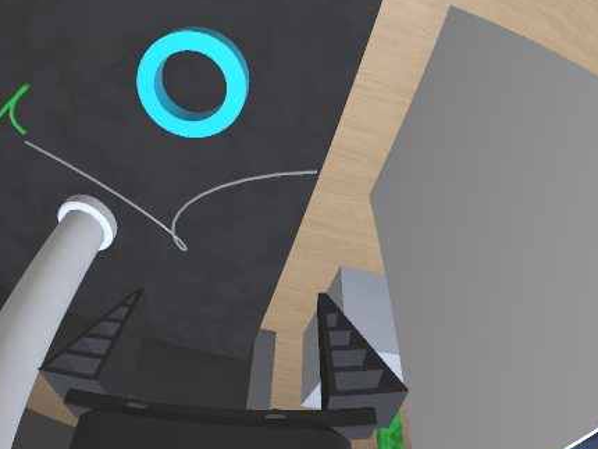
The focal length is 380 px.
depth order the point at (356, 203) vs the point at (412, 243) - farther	the point at (356, 203)
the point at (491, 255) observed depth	23.9 inches
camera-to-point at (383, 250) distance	43.3 inches
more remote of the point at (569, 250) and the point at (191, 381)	the point at (191, 381)
